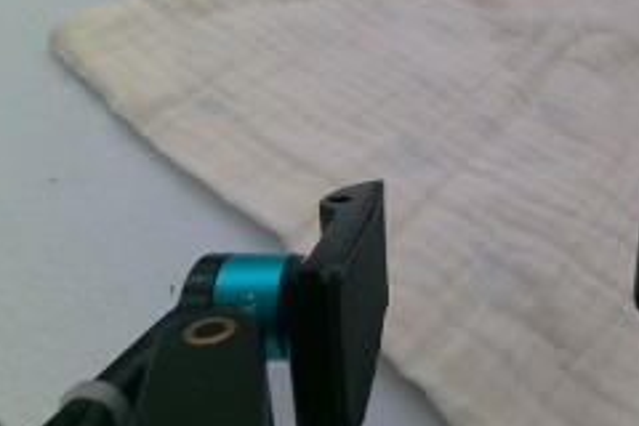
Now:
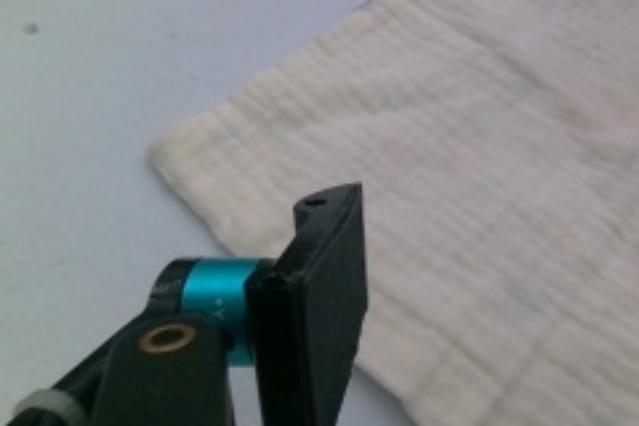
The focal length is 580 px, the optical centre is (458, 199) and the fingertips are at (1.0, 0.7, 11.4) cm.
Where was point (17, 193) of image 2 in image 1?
out of view
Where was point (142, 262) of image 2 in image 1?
[38, 133]
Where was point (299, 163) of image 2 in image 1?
[202, 44]
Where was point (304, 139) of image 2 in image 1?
[210, 25]
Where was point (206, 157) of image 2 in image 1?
[107, 40]
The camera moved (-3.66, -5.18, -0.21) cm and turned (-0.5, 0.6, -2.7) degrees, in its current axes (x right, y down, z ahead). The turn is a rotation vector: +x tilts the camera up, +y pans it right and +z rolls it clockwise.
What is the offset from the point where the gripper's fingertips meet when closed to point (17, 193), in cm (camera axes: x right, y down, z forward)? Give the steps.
In image 1: out of view, so can't triangulate
Depth by eye ≈ 19.9 cm
Right of the camera ≈ -15.3 cm
Down from the camera ≈ -0.2 cm
Offset = (right, down, depth) - fingertips = (-15.3, -0.2, 19.9) - (1.0, 0.7, 11.4) = (-16.3, -0.9, 8.5) cm
Would closing now pinch that exact spot? no
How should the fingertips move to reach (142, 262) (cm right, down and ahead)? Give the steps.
In image 1: (38, 133)
Lens distortion: small
Without the rotation = (38, 133) rotated by (0.5, -0.6, 2.7) degrees = (32, 107)
Disparity in y = 107 - 262 = -155 px
Pixels from centre = 107 - 199 = -92 px
Depth = (focal length · move down - pixels from centre · move ahead) / disparity = (580 · (-5.18) - (-92) · (-0.21)) / (-155) = (-3004.4 - 19.32) / (-155) = -3023.72 / (-155) = 19.5 cm
Right of the camera = (x - centre x) · depth / focal length = (142 - 458) · 19.5 / 580 = -10.6 cm
Down from the camera = (y - centre y) · depth / focal length = (262 - 199) · 19.5 / 580 = 2.1 cm
Offset = (right, down, depth) - fingertips = (-10.6, 2.1, 19.5) - (1.0, 0.7, 11.4) = (-11.6, 1.4, 8.1) cm
Would closing now pinch that exact spot? no
